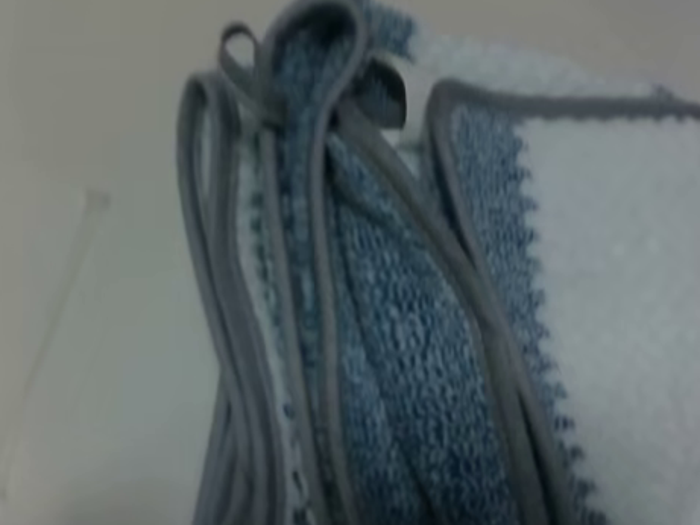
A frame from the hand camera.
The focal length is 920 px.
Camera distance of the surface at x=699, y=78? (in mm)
370 mm

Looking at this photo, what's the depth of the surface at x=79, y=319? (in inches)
9.4 in

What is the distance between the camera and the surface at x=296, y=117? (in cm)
24.1 cm

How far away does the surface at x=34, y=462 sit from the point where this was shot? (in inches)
8.8 in

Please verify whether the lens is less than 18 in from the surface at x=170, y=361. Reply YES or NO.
YES

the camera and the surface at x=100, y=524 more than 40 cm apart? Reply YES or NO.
NO

